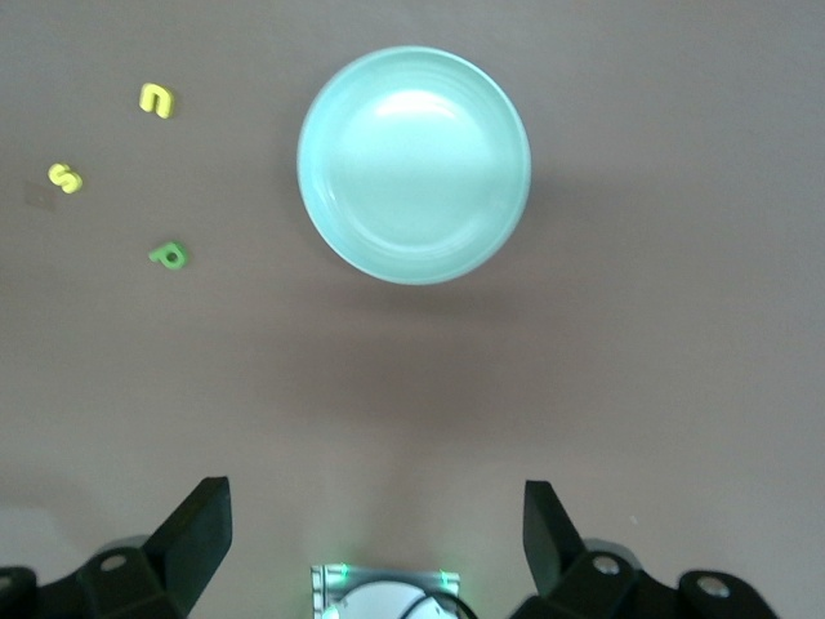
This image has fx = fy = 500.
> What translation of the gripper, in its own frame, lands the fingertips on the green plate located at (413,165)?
Move the gripper 11 millimetres to the right, 156 millimetres up and 303 millimetres forward.
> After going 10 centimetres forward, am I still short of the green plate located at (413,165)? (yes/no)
yes
